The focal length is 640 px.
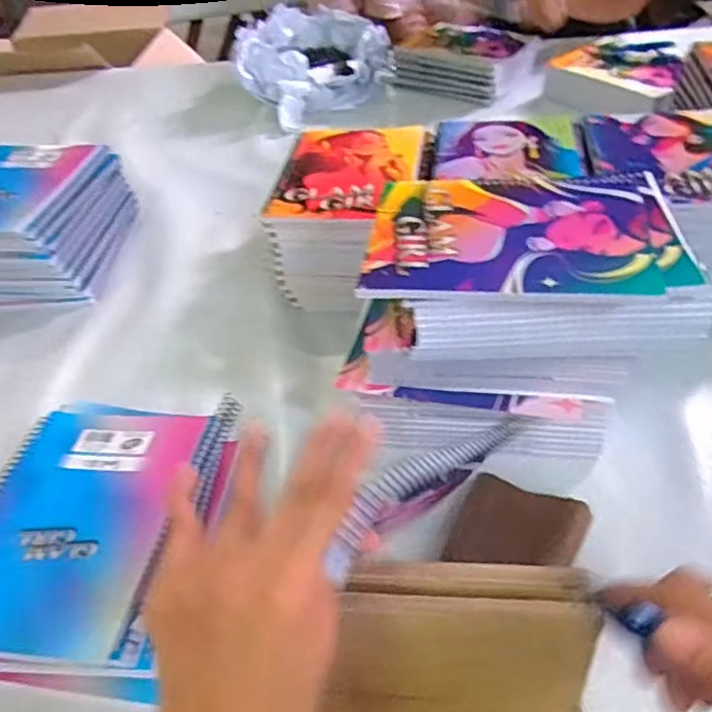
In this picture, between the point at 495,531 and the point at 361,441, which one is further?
the point at 495,531

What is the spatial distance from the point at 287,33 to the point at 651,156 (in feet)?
2.473

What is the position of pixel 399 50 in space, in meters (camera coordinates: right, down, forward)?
(0.080, -0.559, 1.175)

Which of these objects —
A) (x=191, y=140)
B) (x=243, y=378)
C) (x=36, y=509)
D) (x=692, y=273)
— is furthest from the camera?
(x=191, y=140)

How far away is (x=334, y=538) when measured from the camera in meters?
0.269

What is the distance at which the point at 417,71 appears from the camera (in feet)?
3.716

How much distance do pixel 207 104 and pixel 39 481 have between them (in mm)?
929

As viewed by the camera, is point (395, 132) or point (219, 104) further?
point (219, 104)

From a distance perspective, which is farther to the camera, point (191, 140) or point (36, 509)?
point (191, 140)

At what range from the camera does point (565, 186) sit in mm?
507

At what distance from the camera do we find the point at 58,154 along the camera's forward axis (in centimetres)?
80.8

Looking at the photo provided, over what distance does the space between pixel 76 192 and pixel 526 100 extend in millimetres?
738

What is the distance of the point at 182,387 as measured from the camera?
0.630 meters

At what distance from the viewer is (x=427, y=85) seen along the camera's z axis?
1.120 meters

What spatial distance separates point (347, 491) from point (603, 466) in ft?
1.021

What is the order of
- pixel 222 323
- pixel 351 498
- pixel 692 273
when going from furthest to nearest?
1. pixel 222 323
2. pixel 692 273
3. pixel 351 498

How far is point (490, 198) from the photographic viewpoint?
1.648ft

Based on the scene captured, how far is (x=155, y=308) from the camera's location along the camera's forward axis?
0.740m

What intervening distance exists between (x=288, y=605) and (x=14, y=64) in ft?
5.112

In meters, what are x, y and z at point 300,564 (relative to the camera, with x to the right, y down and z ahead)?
(-0.022, 0.082, 0.255)

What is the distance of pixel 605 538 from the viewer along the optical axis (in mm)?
484

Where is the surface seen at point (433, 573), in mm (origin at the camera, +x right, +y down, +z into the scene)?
(40, 113, 336)

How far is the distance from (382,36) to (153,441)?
94.5cm
